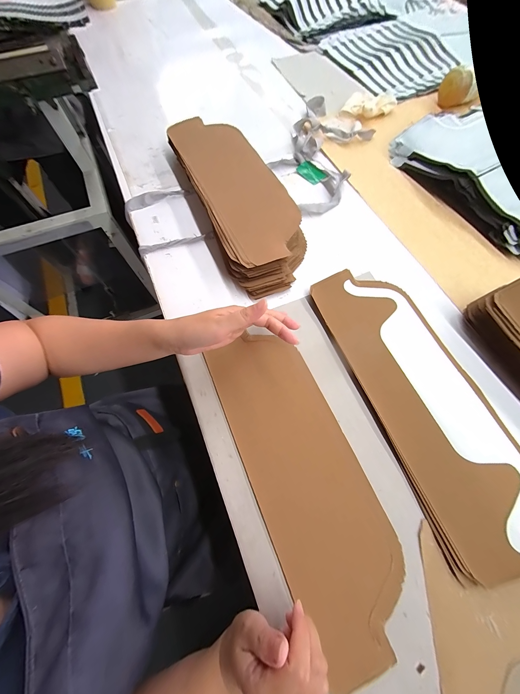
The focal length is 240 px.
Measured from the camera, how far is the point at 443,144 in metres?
0.50

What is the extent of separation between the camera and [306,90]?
71.3cm

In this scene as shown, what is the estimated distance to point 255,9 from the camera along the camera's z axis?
847 mm

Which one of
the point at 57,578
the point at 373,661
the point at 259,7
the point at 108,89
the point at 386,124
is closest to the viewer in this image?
the point at 57,578

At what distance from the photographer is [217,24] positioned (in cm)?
84.9

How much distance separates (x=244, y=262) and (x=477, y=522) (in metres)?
0.44

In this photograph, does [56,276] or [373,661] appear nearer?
[373,661]

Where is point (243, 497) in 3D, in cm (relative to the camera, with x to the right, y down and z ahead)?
(-2.0, 18.8, 30.2)

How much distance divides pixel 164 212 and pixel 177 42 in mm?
801

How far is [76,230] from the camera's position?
65.2 centimetres

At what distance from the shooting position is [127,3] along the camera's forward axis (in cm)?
83.5

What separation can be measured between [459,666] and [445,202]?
2.251 ft

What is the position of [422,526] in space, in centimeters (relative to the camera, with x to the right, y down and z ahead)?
(19.4, 21.4, 28.9)

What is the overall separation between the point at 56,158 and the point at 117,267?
0.41 meters

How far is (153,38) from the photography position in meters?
0.80

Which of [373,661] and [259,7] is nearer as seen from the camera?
[373,661]

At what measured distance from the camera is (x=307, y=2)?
76.2 cm

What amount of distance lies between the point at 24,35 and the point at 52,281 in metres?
0.83

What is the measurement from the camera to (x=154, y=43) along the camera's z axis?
79.4 cm

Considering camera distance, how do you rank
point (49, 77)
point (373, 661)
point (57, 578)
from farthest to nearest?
point (49, 77) → point (373, 661) → point (57, 578)

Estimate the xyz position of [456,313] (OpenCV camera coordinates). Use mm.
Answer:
(329, -56, 404)

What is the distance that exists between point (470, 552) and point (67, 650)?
1.269ft

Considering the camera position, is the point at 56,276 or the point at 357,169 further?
the point at 56,276
